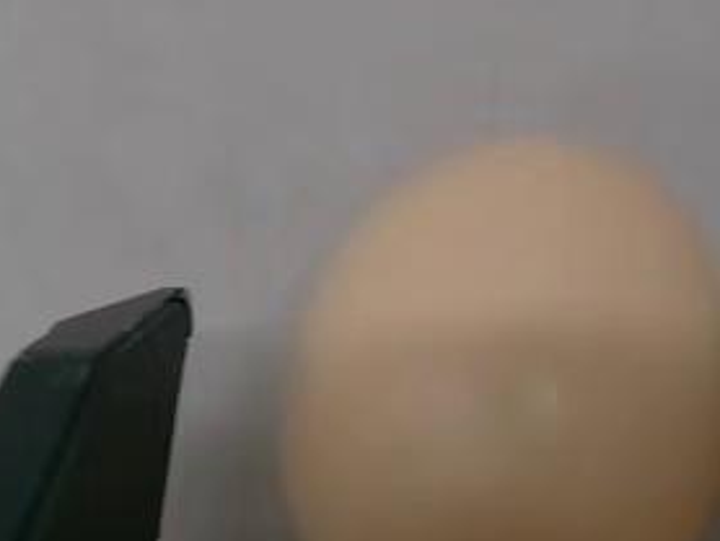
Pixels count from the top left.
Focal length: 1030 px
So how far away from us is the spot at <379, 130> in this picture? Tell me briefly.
Close to 124 mm.

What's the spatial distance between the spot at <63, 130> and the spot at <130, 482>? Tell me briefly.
They're about 63 mm apart.

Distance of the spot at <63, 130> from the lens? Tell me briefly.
I'd estimate 130 mm.

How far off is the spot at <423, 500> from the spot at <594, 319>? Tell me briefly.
It comes to 19 mm.

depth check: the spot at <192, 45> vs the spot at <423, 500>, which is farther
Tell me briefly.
The spot at <192, 45>, I'd say.

